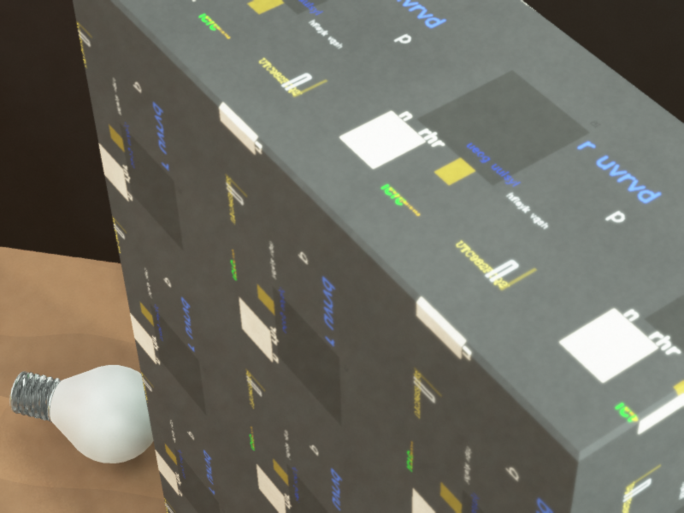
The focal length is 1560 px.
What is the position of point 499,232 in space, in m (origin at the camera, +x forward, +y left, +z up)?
(0.243, -0.025, 0.004)

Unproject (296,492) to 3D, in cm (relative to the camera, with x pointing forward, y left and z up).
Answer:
(32.6, 1.0, -4.9)

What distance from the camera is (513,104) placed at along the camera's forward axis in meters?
0.26

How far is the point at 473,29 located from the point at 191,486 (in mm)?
167

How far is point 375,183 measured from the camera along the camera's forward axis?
0.25 m

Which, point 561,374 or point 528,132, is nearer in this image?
point 561,374

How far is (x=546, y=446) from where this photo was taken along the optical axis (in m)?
0.22

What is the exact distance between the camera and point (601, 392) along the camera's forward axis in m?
0.22

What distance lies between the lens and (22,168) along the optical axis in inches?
41.04

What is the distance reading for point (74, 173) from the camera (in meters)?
1.04

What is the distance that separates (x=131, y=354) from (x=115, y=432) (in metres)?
0.05

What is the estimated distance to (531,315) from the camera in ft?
0.76

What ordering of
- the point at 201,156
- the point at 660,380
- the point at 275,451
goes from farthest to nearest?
the point at 275,451
the point at 201,156
the point at 660,380

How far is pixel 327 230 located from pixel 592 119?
49 mm

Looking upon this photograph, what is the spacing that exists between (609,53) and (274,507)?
0.58 meters

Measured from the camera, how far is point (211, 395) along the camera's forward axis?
0.35m

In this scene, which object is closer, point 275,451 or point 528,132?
point 528,132
